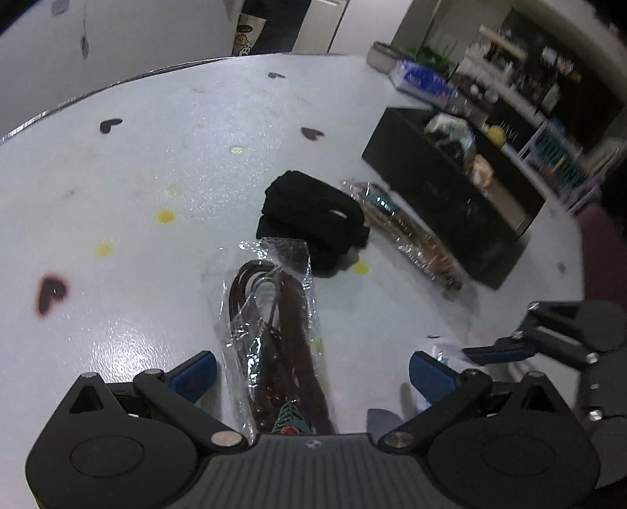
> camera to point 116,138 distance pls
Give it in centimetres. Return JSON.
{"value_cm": 21.0}
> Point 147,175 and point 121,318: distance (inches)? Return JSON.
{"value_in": 4.9}
